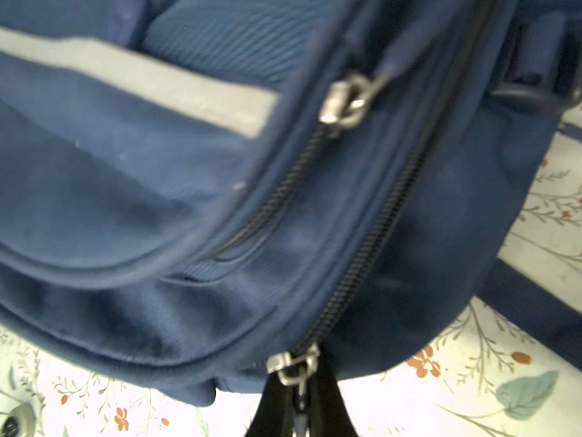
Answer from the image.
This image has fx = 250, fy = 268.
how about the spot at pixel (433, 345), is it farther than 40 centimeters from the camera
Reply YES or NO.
NO.
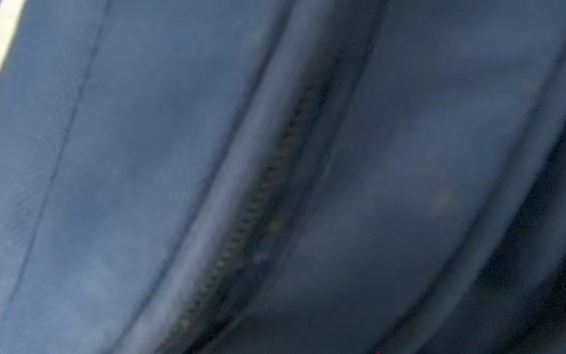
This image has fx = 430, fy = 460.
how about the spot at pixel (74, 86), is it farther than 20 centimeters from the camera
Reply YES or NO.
NO.
